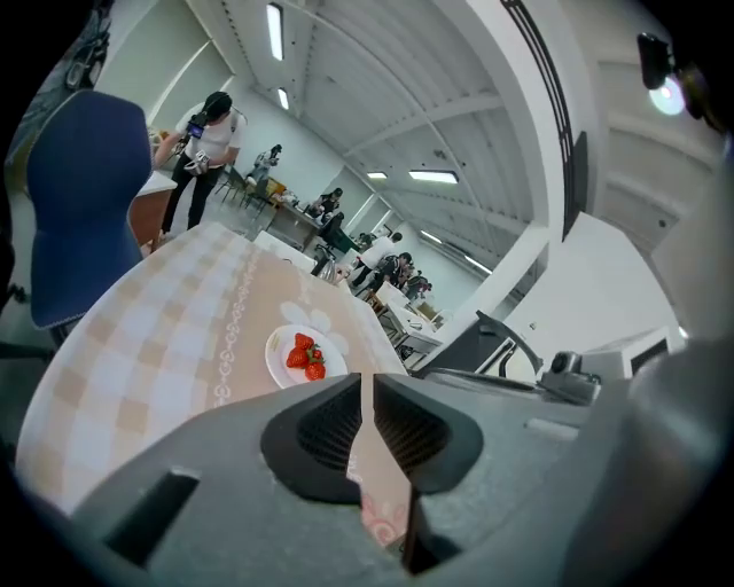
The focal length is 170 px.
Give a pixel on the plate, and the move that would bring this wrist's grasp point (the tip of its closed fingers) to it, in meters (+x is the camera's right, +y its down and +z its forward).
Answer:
(282, 365), offset (-0.140, 0.064, 0.131)

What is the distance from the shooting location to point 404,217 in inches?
201.50

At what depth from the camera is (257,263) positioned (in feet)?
1.292

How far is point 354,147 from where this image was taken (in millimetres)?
3700

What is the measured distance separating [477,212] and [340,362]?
3711mm

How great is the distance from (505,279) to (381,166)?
411.5cm

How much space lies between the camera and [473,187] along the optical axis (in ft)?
7.735

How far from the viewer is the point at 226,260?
12.33 inches

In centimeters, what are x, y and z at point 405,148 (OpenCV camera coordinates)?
(72.3, -270.2, 270.9)

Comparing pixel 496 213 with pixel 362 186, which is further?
pixel 362 186

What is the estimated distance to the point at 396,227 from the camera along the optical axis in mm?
5154

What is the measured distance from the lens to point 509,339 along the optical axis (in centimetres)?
103.7

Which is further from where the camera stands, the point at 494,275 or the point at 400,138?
the point at 400,138

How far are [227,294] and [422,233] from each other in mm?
5439

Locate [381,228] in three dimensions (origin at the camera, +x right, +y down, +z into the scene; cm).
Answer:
(42.5, -187.9, 510.0)

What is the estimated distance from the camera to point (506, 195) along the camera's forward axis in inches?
76.20

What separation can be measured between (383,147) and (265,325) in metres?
4.247
